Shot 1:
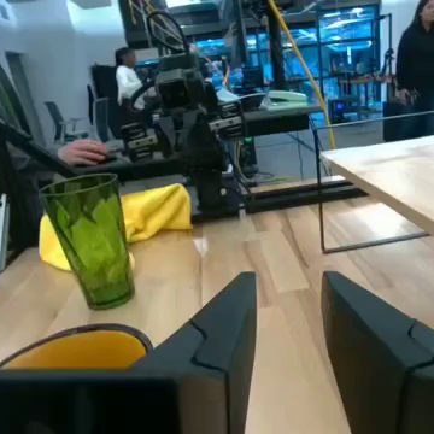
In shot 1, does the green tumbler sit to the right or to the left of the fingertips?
left
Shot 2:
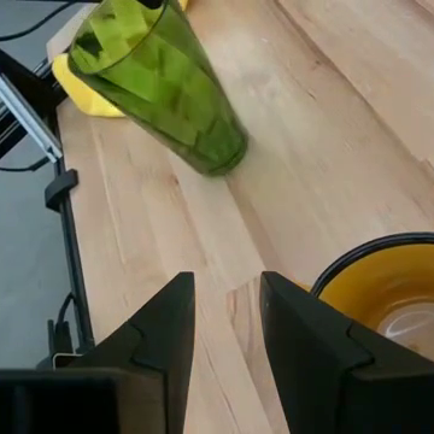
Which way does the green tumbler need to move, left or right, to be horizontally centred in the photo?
right
